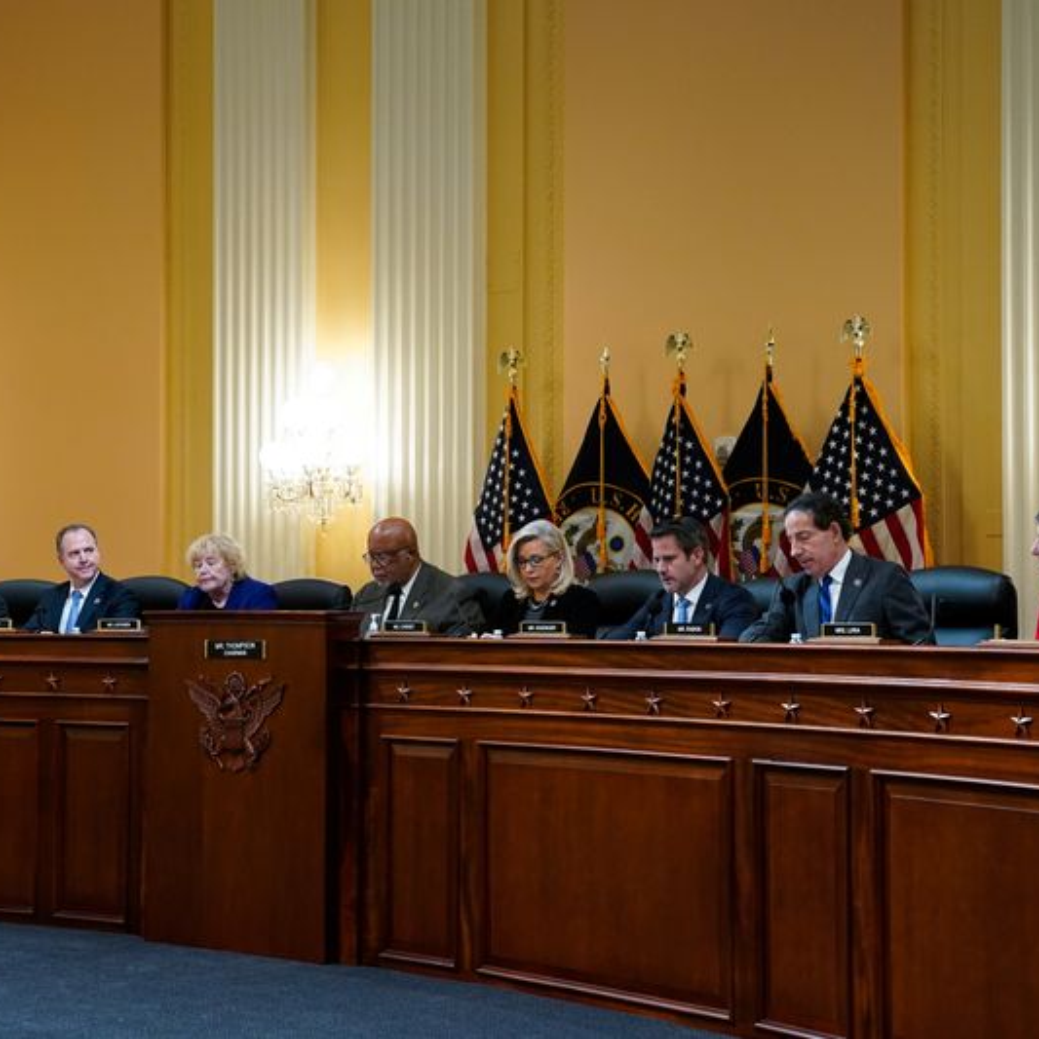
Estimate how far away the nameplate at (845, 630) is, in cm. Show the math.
Edge pixels: (819, 629), (877, 631)
True size ≈ 13.9 cm
Size in the image = √((877 − 819)² + (631 − 629)²) = 58 px
Focal length ≈ 1820 px
Depth = focal length × true size / size in the image = 1820 × 13.9 / 58 = 436.2 cm
